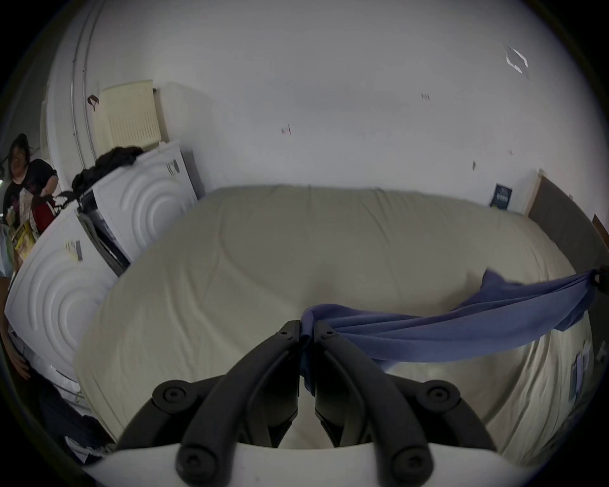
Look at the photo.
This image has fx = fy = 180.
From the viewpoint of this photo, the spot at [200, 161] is 93.1 cm away.
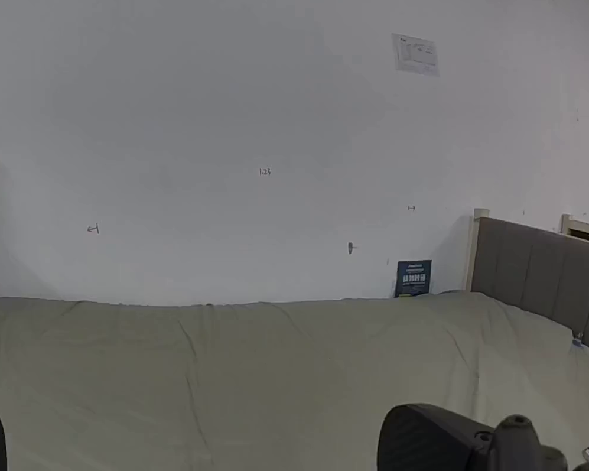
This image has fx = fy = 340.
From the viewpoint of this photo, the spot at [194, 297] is 119.6 cm away.
